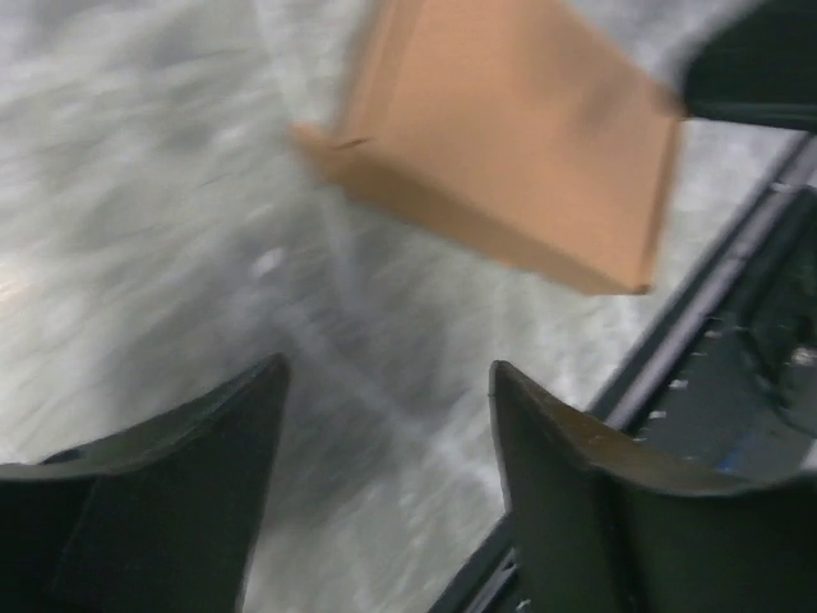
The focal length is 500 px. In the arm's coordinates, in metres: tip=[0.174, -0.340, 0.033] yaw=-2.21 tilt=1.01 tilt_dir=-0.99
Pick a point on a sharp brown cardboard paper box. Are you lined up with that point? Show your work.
Sharp brown cardboard paper box: pixel (501, 127)
Going straight down, the gripper lands at: (360, 364)
Gap right in the picture ≈ 0.033 m
Gap up in the picture ≈ 0.076 m
Picture right, in the arm's axes = (cos(yaw), sin(yaw)) = (cos(-2.21), sin(-2.21)) = (-0.597, -0.803)
Picture up, in the arm's axes = (-sin(yaw), cos(yaw)) = (0.803, -0.597)
Move = gap right × picture right + gap up × picture up = 0.033 × (-0.597, -0.803) + 0.076 × (0.803, -0.597) = (0.041, -0.072) m
Goal = tip + move = (0.174, -0.340) + (0.041, -0.072) = (0.215, -0.412) m
Length of the move = √(0.041² + (-0.072)²) = 0.083 m
Lined up (within 0.02 m)? 0.083 ≥ 0.02, so no
